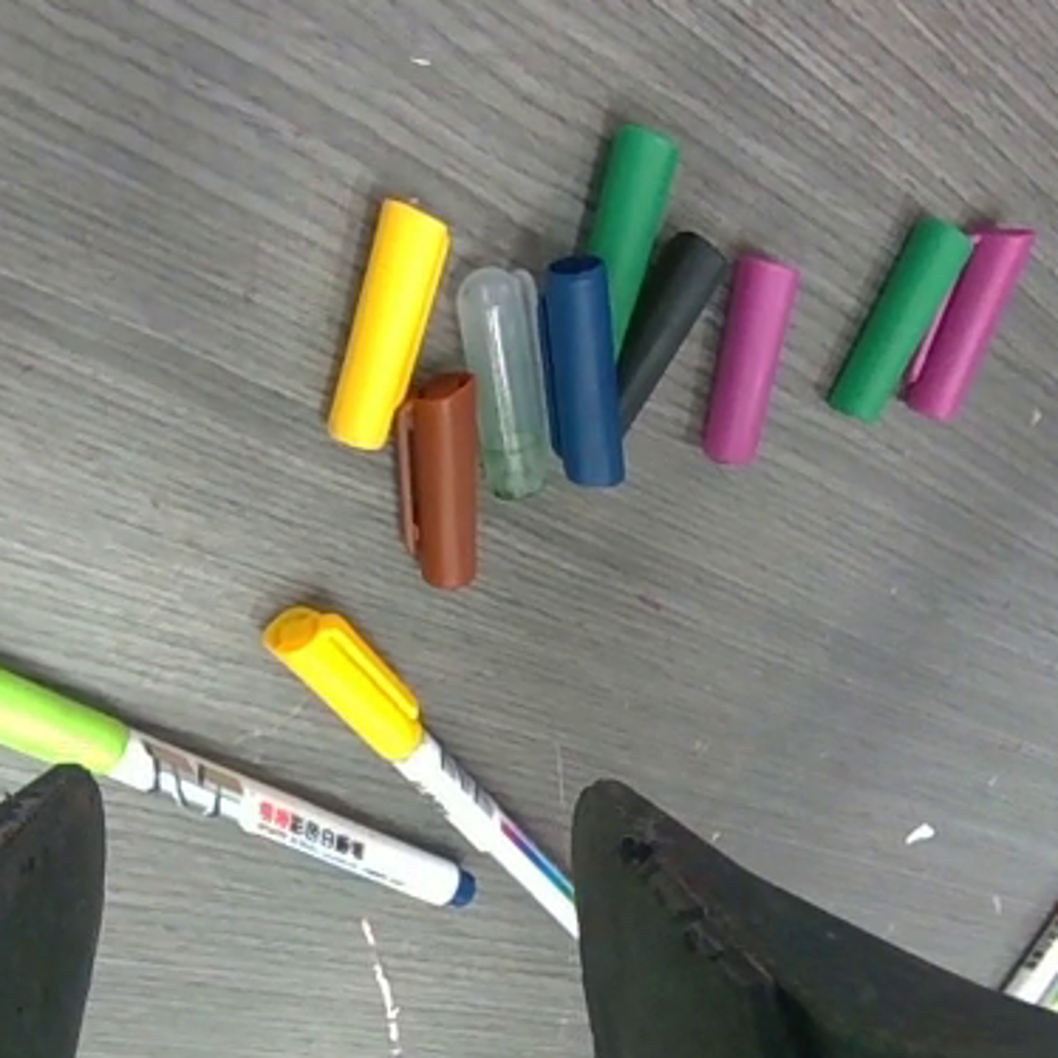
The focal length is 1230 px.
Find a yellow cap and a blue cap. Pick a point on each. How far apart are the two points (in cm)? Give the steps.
Yellow cap: pixel (391, 323), depth ≈ 20.7 cm
Blue cap: pixel (584, 371), depth ≈ 21.7 cm
Difference in the image plane ≈ 3.5 cm
Depth difference = 21.7 - 20.7 = 1.0 cm
Straight-line distance = √(difference in the image plane² + depth difference²) = √(3.5² + 1.0²) = 3.6 cm
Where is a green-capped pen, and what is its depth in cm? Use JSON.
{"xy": [188, 782], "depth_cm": 23.8}
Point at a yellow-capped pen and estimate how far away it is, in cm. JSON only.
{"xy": [414, 762], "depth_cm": 25.9}
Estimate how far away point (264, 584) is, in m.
0.235
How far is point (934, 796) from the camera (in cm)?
35.7
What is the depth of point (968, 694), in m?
0.339
